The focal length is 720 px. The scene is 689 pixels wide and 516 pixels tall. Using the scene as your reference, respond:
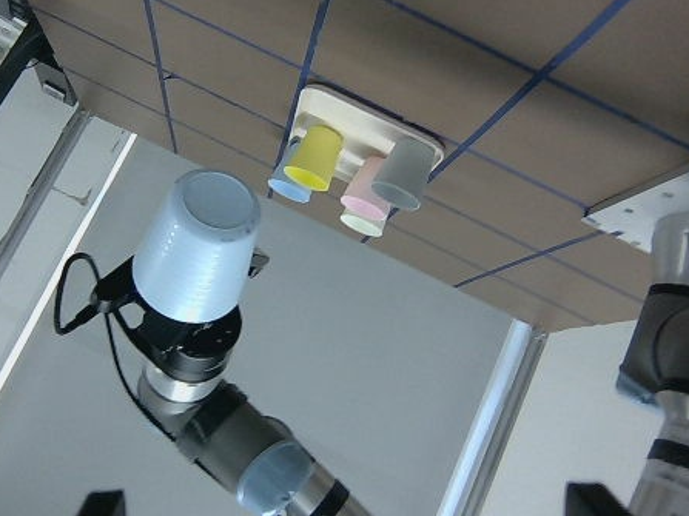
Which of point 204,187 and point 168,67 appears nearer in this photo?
point 204,187

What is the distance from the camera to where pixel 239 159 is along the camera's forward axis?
146.5 centimetres

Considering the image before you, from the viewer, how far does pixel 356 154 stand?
117.4 centimetres

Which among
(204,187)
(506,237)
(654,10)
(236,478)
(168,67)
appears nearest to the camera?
(204,187)

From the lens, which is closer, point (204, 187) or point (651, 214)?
point (204, 187)

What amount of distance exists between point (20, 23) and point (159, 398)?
1.086 metres

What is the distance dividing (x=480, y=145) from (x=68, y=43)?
0.771 metres

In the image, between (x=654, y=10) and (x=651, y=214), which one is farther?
(x=651, y=214)

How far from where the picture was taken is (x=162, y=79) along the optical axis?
4.012 feet

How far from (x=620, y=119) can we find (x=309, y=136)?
1.595 ft

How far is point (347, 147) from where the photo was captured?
3.780 ft

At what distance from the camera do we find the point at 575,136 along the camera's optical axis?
2.761 ft

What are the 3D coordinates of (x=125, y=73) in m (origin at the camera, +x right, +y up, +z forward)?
(-0.398, 0.337, 1.275)

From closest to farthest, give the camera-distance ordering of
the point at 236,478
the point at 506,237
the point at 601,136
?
the point at 236,478
the point at 601,136
the point at 506,237

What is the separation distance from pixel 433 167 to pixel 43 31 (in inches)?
29.64

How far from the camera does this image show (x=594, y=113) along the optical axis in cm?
78.3

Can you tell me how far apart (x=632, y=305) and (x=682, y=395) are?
609 mm

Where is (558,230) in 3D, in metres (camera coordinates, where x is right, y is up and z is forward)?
(0.325, 0.043, 1.121)

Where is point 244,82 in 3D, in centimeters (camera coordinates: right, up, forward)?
(-15.4, 27.0, 108.9)

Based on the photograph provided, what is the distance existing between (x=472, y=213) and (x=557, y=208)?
18.1 cm

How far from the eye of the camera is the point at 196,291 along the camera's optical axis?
55.9 cm

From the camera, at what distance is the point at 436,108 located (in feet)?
3.010

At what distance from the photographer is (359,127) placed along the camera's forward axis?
41.51 inches
